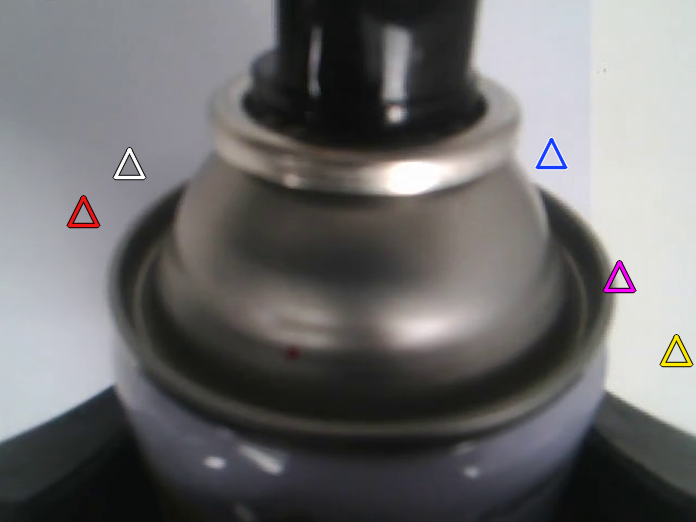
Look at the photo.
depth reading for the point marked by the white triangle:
15.7 centimeters
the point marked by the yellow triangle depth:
24.7 centimeters
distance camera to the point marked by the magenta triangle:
22.9 centimeters
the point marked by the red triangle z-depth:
15.4 centimeters
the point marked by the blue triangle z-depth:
20.9 centimeters
